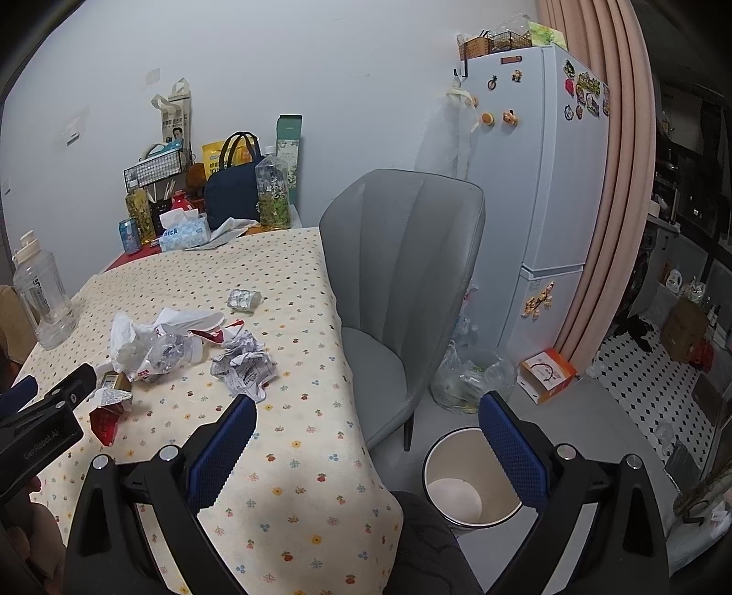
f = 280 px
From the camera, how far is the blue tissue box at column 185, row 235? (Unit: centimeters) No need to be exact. 60 cm
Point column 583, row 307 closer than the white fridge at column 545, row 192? no
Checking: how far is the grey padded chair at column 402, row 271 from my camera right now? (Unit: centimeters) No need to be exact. 69 cm
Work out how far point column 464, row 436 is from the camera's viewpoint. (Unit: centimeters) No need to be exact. 58 cm
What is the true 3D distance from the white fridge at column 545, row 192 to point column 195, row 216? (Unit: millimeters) 1068 mm
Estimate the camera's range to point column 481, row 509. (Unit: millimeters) 578 mm
